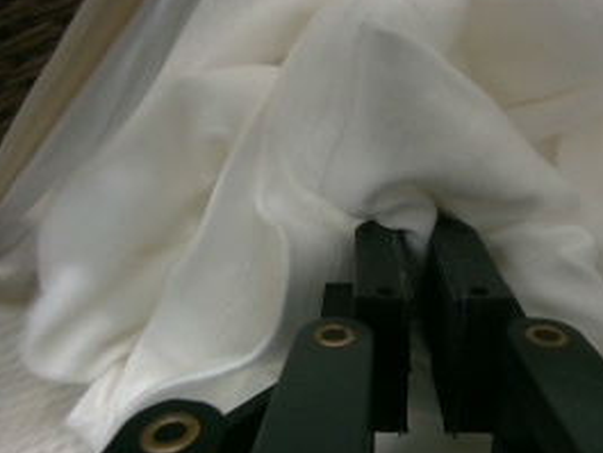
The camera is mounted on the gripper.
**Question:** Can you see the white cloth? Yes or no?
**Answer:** yes

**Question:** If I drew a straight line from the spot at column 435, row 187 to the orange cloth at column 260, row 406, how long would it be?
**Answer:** not visible

